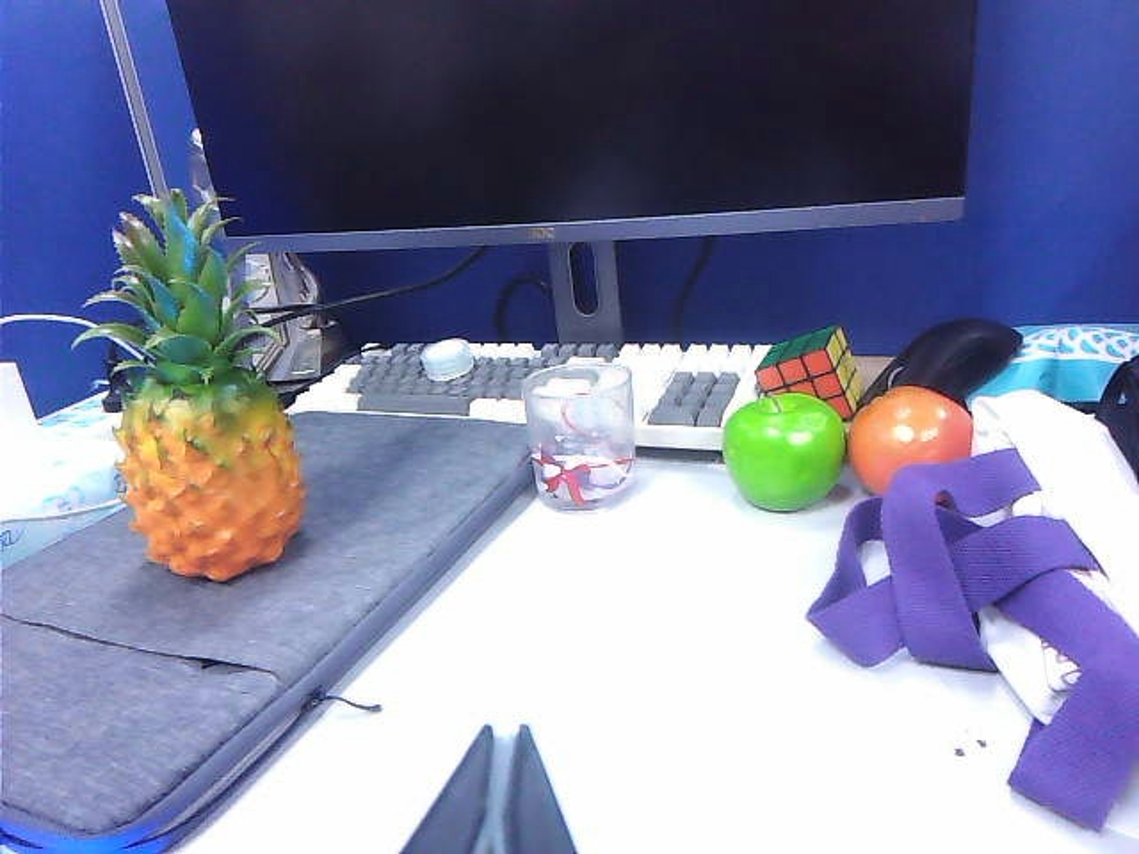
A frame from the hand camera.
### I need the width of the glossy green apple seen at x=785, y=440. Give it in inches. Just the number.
3.0

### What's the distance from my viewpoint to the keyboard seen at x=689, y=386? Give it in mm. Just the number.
664

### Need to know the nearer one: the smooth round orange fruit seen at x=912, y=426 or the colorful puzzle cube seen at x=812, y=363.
smooth round orange fruit

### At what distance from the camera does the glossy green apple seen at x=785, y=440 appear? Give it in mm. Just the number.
521

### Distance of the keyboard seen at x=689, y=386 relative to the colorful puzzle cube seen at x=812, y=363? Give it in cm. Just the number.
10.4

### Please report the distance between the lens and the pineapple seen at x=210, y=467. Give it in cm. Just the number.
46.2

